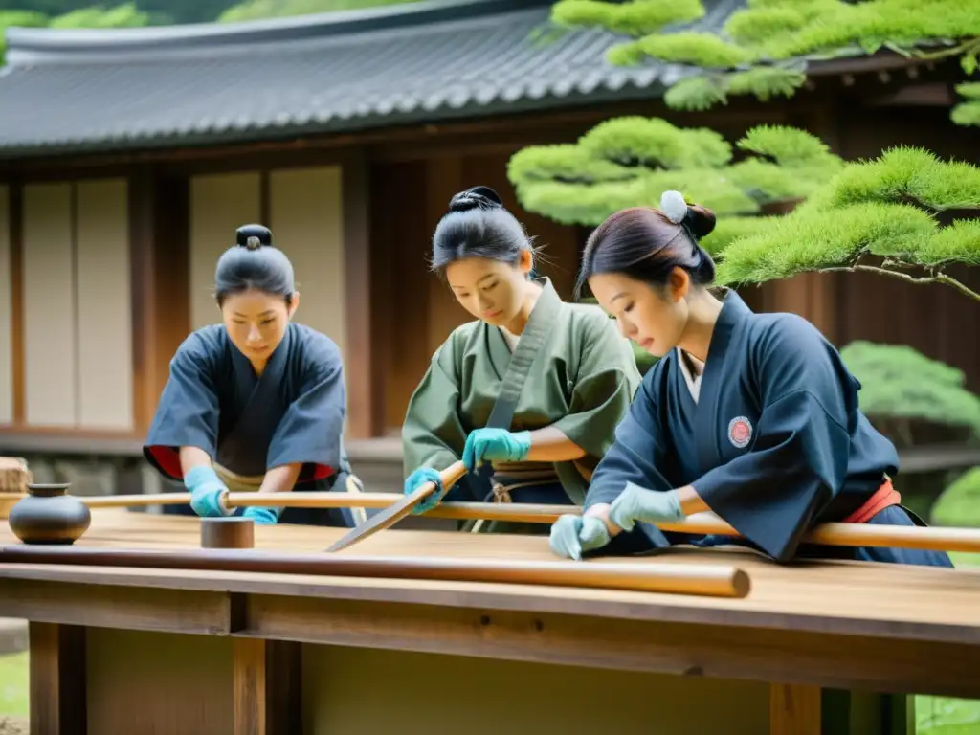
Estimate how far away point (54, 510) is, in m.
3.602
